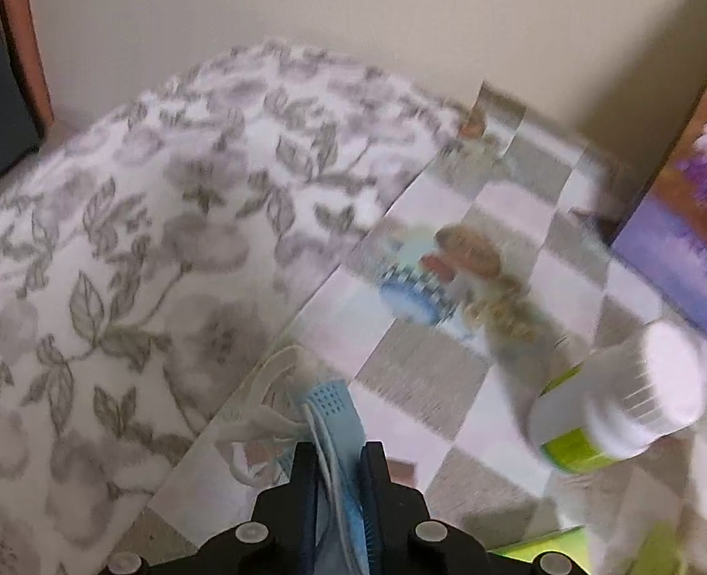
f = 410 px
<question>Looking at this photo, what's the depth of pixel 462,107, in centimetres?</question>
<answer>Approximately 42 cm</answer>
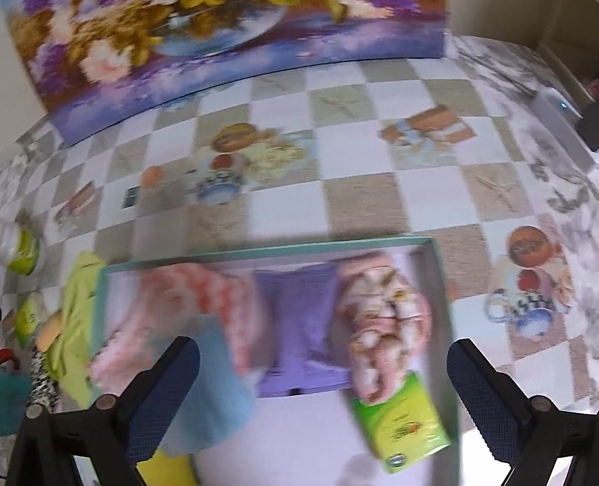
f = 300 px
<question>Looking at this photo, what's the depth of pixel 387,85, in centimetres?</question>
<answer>Approximately 29 cm</answer>
